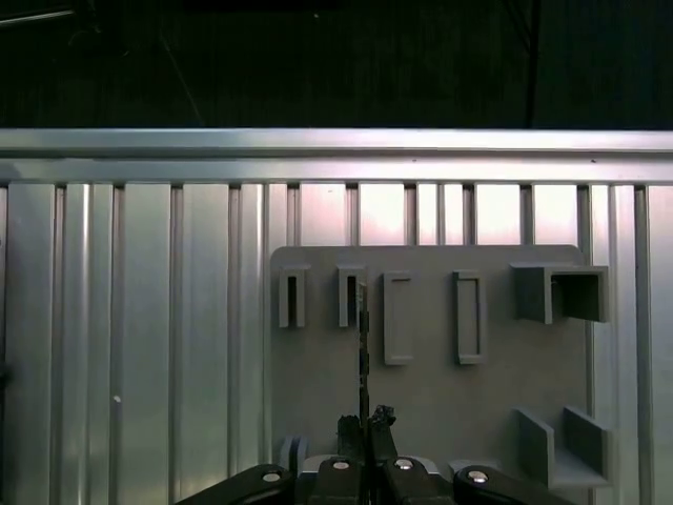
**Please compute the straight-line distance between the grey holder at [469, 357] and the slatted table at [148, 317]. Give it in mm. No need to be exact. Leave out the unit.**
211

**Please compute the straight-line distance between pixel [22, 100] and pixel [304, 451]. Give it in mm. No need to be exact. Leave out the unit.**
1288

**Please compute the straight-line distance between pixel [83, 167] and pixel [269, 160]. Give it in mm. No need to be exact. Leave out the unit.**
126

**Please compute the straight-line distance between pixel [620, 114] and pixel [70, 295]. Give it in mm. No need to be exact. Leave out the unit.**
1330

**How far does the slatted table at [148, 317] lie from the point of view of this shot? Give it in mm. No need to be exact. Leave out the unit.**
277

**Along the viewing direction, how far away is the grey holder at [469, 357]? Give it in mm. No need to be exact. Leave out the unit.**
261

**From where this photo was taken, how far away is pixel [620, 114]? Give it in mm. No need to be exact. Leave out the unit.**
1112

